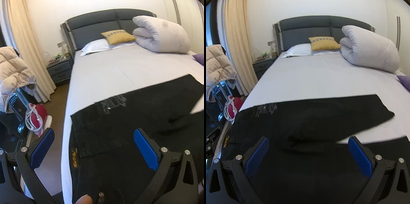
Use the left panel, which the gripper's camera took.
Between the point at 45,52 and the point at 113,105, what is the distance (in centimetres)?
206.3

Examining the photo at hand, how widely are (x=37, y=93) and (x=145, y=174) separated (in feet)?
5.954

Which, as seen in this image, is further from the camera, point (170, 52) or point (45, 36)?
point (45, 36)

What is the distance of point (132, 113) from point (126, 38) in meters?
1.188

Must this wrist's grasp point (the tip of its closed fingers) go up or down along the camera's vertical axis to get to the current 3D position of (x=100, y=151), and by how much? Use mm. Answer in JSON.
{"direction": "down", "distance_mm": 101}

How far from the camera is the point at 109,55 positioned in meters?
0.897

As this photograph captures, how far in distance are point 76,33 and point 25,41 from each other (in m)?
0.938

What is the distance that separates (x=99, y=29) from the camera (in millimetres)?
1447

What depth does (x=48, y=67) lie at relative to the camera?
1.545 metres

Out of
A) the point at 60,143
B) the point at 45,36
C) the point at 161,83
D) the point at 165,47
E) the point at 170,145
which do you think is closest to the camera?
the point at 170,145

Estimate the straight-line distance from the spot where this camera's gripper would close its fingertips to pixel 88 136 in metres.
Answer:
0.172

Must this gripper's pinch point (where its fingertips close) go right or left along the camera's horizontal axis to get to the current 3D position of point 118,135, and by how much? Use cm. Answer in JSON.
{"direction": "right", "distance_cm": 5.8}

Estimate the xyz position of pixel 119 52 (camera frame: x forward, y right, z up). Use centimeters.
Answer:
(93.0, 19.8, 53.8)

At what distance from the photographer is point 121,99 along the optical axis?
0.369 meters

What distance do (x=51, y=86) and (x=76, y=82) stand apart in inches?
53.27

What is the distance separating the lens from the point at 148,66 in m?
0.566

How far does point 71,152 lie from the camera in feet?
0.844

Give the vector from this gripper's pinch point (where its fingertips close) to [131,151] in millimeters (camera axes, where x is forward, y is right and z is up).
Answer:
(93, 91, -97)

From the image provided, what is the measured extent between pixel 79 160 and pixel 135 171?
15.9 centimetres

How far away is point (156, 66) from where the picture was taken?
0.553m

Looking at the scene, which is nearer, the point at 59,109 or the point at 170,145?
the point at 170,145

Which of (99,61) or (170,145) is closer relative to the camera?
(170,145)

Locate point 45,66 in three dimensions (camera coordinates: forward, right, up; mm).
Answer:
(1594, -1105, 706)

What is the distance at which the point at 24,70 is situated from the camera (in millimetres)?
733

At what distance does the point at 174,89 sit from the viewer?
0.345m

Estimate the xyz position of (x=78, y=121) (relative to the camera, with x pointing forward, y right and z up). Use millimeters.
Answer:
(337, -85, -72)

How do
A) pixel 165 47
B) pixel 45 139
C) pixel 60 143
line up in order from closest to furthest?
pixel 45 139 < pixel 165 47 < pixel 60 143
